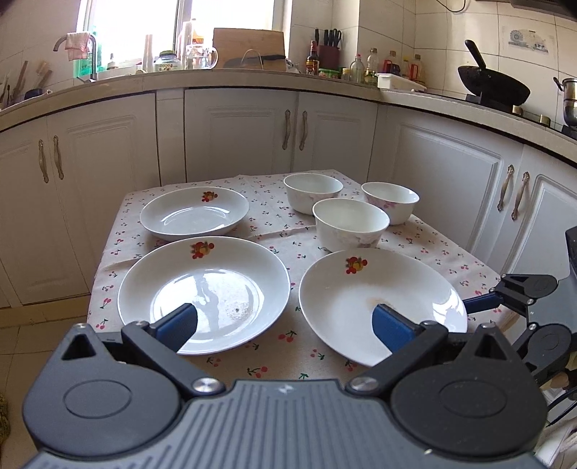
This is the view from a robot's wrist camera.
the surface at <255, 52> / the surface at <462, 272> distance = 120.8 centimeters
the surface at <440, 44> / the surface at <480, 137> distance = 87.6 centimeters
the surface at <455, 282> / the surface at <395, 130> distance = 80.2 centimeters
